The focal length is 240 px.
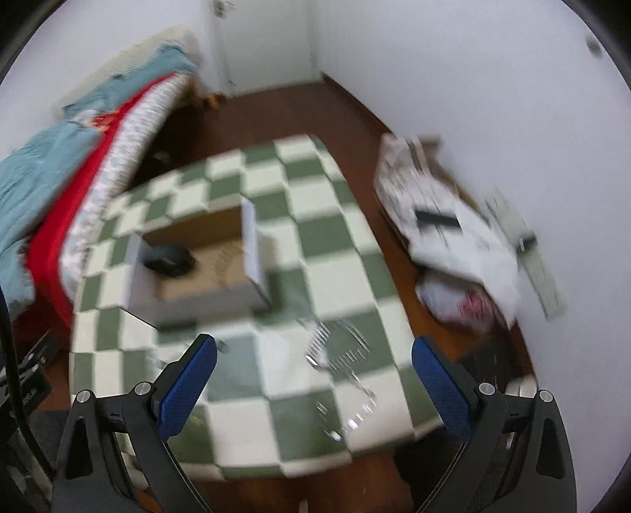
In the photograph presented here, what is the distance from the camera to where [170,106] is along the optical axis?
3.148 ft

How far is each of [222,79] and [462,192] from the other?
7.092 ft

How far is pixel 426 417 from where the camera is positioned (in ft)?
0.718

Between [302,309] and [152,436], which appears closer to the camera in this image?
[152,436]

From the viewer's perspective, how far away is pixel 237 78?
1.636 metres

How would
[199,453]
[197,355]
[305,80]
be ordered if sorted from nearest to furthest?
[197,355] → [199,453] → [305,80]

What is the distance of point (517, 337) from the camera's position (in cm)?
58.9

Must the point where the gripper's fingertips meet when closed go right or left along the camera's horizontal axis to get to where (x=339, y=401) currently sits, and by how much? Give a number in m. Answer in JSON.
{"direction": "right", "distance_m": 0.027}

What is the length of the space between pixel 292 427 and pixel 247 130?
5.376 feet

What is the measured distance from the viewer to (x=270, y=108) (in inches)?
61.08

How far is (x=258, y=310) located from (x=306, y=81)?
240.7 centimetres

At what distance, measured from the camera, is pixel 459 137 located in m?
0.680

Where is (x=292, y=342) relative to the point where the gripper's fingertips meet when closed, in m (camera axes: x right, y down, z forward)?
(-0.026, 0.050, 0.146)

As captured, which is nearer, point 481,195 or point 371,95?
point 481,195

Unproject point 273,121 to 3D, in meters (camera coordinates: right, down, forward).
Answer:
(-0.273, -0.998, 1.423)

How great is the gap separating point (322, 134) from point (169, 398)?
1.494 meters

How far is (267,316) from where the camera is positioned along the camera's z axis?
0.961 feet

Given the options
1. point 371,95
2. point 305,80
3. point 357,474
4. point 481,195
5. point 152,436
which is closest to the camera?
point 152,436

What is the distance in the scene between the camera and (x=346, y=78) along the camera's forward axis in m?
1.432

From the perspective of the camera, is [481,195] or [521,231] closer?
[521,231]

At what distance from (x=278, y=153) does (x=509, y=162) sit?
666 mm

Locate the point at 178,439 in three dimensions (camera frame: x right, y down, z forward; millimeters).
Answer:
(-169, 212, 211)

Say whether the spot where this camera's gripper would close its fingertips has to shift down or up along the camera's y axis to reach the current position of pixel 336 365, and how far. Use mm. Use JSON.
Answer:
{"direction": "down", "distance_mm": 73}

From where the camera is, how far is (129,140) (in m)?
0.633

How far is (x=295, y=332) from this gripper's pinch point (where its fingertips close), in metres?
0.159

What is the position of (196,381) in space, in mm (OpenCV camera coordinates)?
(-48, 46, 82)

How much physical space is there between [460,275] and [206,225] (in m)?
0.566
